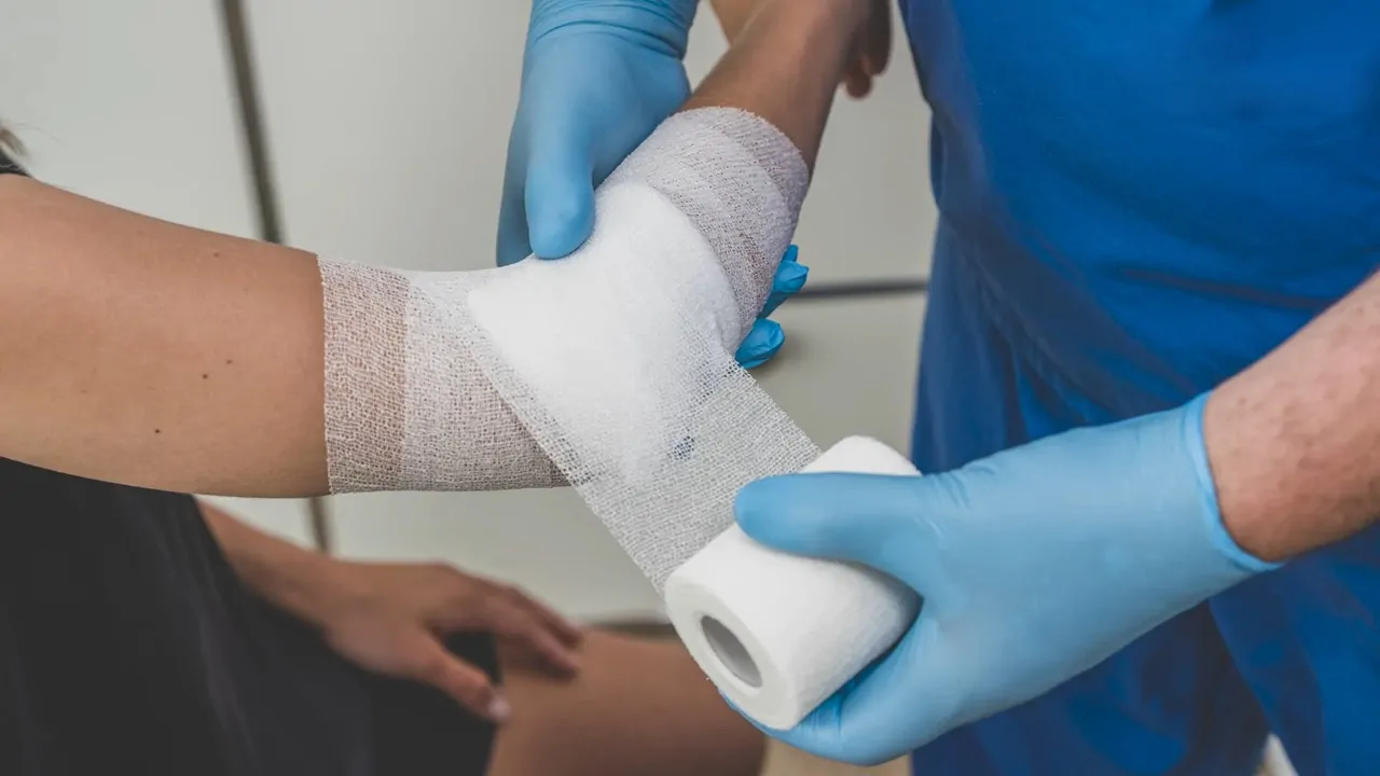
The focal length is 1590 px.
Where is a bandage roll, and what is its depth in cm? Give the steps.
Pixel: (789, 610)
Edges: (715, 686), (916, 472)
Apparent size = √((916 − 715)² + (686 − 472)²) = 294 px
Actual size ≈ 10.9 cm
Distance from the camera = focal length × actual size ÷ apparent size = 1590 × 10.9 ÷ 294 = 58.9 cm
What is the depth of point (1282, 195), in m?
0.649
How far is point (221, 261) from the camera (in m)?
0.611
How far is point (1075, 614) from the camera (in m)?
0.618
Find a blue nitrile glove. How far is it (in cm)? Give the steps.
Pixel: (1006, 569)
Edges: (778, 735), (1213, 495)
Apparent size = √((1213 − 778)² + (735 − 495)²) = 497 px
Actual size ≈ 19.2 cm
Distance from the camera = focal length × actual size ÷ apparent size = 1590 × 19.2 ÷ 497 = 61.4 cm
